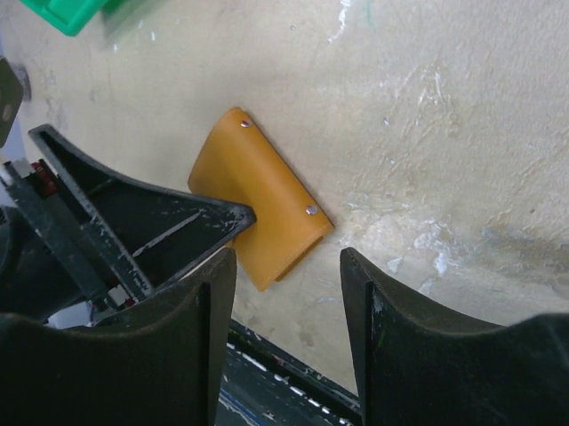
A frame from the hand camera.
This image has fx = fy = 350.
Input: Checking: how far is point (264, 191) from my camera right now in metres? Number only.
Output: 0.218
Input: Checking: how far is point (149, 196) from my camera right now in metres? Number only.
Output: 0.195
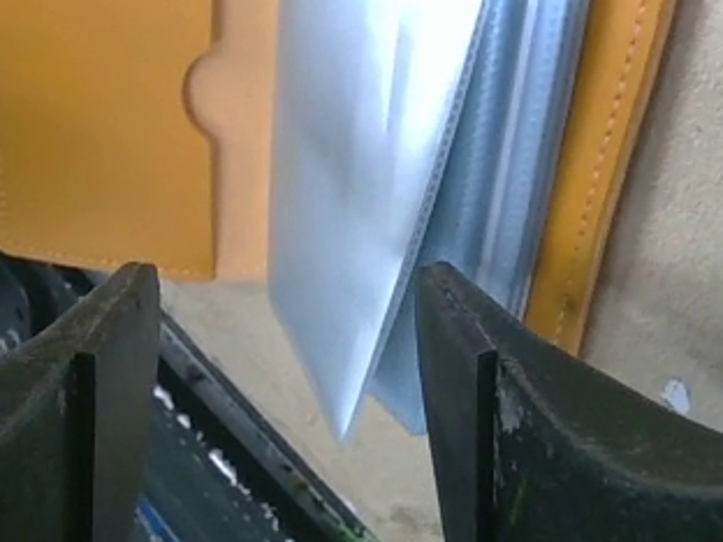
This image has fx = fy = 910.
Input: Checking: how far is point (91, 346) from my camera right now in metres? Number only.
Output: 0.103
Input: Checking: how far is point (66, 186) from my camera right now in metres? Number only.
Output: 0.210
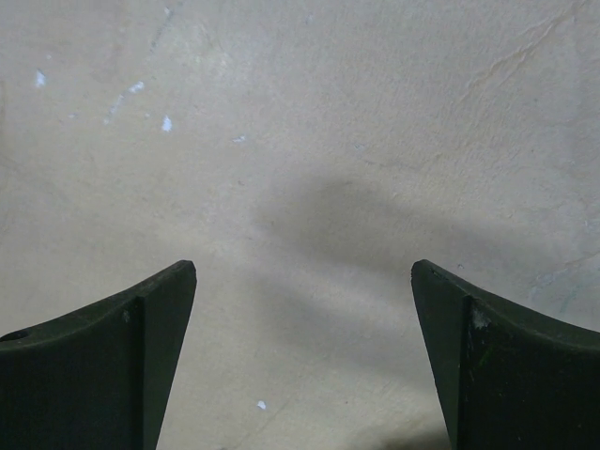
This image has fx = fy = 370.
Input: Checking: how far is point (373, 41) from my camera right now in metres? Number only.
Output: 0.148
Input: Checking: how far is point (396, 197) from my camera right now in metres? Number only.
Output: 0.164
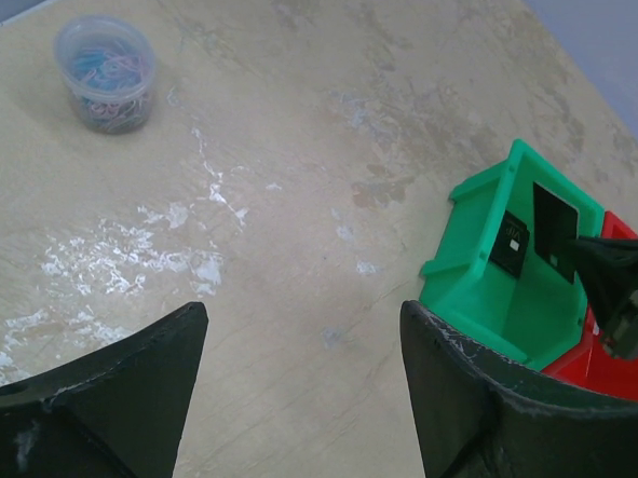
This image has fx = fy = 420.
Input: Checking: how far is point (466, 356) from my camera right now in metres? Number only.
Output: 0.093
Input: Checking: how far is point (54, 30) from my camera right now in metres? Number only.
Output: 0.319
